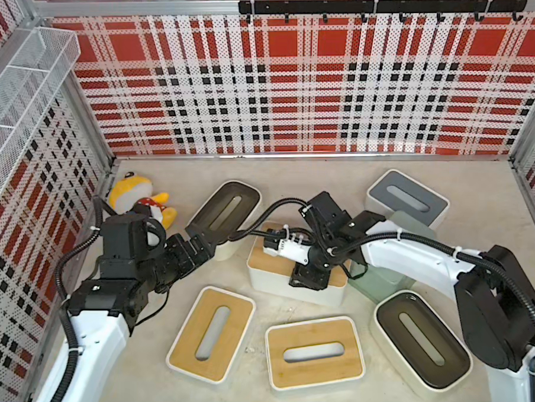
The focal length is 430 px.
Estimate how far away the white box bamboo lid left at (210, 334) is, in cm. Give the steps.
True size: about 17.6 cm
Opposite edges: (195, 378), (226, 290)
Size in the image = sqrt((226 - 195)^2 + (378 - 290)^2) = 93 px
Depth = focal length * true size / size in the image = 430 * 17.6 / 93 = 81.4 cm
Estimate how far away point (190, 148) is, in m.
1.277
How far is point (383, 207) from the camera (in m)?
1.059
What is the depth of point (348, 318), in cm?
87.0
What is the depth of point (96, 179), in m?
1.243
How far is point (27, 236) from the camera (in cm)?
91.8
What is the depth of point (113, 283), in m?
0.571
